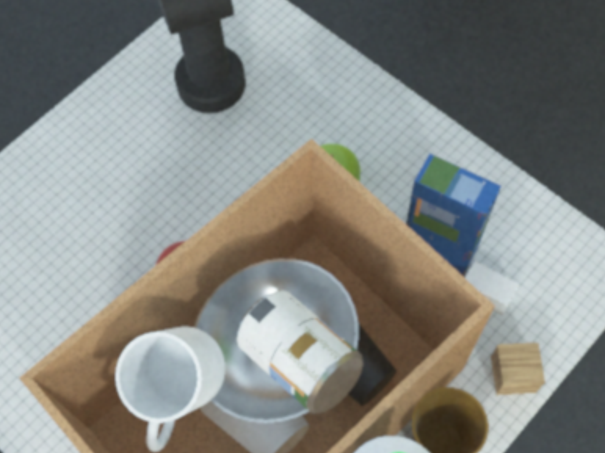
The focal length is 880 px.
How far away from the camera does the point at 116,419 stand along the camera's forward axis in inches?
40.56

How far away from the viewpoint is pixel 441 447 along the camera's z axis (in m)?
1.005

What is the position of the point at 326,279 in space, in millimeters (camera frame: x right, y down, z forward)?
(26, 58, 944)

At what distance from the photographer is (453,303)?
0.904 meters

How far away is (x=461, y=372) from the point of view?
1.047 meters

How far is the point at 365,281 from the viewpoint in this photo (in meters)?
1.085

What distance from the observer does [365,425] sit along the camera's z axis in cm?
80.3

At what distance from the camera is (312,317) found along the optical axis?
33.72 inches

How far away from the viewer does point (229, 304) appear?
0.975 metres

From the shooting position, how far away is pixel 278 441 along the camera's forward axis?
36.92 inches

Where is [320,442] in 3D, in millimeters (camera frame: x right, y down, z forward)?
(21, 251, 1012)
